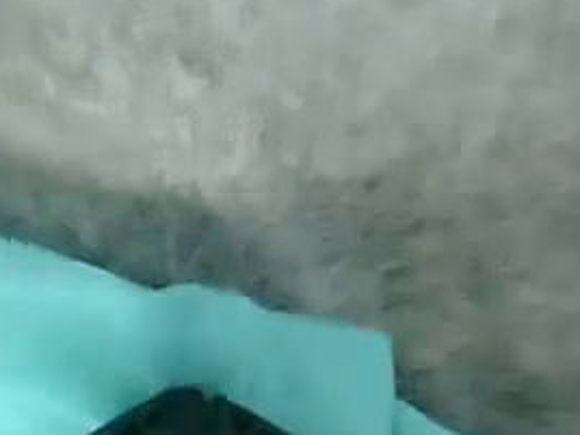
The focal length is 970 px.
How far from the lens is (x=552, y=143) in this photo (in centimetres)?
12.8

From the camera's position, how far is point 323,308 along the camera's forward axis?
130mm

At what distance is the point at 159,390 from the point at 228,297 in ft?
0.049

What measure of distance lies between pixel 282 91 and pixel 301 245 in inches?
0.80

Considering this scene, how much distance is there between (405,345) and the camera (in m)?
0.133

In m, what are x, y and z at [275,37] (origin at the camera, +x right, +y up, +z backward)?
(-0.002, 0.022, -0.123)

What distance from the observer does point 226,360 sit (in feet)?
0.409

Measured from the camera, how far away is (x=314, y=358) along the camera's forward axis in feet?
0.411

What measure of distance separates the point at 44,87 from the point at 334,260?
4.3 centimetres

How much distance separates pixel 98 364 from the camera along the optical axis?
122 millimetres

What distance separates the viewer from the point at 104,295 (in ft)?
0.399

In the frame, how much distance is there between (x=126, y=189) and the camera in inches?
4.95

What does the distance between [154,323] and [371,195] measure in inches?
1.28

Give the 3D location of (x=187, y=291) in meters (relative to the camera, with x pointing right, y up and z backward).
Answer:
(-0.013, -0.009, -0.125)

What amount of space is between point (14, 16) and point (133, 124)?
0.063ft

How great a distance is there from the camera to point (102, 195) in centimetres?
12.6

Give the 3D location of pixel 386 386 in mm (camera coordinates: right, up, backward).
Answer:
(12, -22, -126)
